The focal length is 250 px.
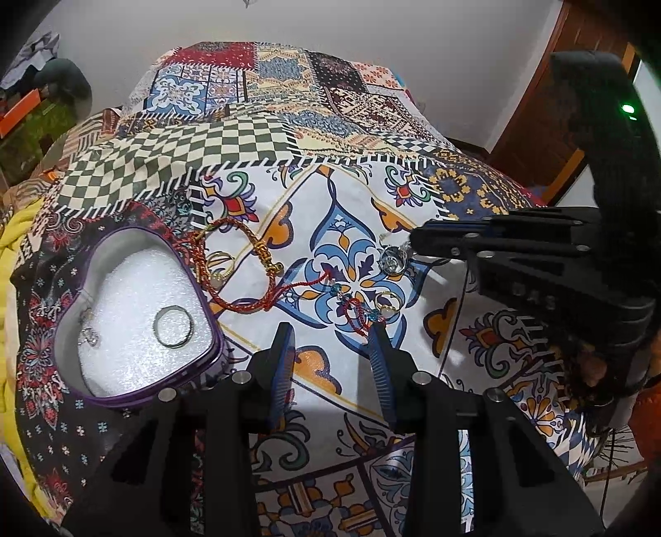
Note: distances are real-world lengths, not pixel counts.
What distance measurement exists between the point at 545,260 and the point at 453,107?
199.0 centimetres

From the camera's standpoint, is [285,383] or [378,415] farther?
[378,415]

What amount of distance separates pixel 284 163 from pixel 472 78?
1934mm

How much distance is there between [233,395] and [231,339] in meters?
0.065

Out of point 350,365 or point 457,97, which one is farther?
point 457,97

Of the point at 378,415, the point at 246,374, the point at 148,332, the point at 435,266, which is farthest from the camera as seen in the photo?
the point at 435,266

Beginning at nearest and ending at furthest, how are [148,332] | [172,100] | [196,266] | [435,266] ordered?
1. [148,332]
2. [196,266]
3. [435,266]
4. [172,100]

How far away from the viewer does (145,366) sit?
0.088 m

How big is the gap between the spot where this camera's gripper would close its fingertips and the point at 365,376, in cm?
3.3

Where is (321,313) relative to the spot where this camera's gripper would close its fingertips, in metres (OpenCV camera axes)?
(-0.006, -0.006, 0.019)

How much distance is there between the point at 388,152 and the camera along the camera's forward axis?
0.716ft

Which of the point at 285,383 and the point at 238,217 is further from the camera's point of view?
the point at 238,217

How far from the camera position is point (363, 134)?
0.265 m

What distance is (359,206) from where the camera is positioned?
183mm

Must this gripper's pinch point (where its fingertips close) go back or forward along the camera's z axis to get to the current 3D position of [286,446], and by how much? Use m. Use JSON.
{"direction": "back", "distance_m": 0.031}

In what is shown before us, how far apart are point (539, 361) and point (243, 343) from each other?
0.184 meters

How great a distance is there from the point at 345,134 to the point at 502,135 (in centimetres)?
214.1

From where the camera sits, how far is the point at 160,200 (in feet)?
0.527

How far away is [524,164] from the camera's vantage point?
141.6cm

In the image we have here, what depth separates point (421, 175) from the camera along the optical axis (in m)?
0.227

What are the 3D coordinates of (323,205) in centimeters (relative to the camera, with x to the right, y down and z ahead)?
(-0.6, -4.2, 17.4)

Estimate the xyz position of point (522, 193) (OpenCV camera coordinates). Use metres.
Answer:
(0.234, -0.090, 0.237)

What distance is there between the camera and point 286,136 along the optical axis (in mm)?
206

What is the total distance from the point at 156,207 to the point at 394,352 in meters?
0.188

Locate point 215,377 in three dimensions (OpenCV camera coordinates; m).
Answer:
(-0.060, 0.057, 0.112)

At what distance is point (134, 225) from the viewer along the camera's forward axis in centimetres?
14.4

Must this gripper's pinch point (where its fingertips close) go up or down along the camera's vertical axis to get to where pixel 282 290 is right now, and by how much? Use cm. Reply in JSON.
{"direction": "up", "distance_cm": 2.0}
